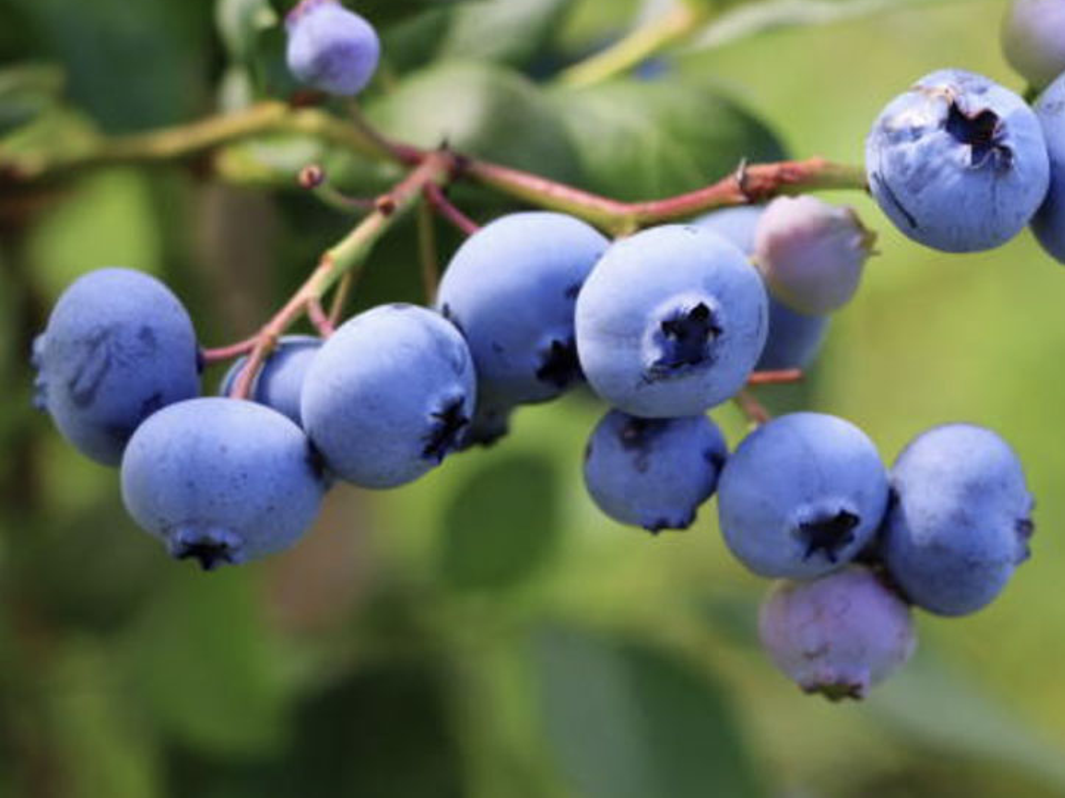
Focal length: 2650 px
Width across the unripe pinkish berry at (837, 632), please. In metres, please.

0.012 m

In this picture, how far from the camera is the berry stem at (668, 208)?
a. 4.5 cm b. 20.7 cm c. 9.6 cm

b.

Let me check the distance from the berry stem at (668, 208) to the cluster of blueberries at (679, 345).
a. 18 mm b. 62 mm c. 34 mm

a.

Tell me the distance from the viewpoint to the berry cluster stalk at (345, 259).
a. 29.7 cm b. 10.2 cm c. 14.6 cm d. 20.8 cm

d.

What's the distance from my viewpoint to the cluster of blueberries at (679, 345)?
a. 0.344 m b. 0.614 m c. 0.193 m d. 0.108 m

c.

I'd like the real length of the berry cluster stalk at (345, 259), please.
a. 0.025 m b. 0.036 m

a.

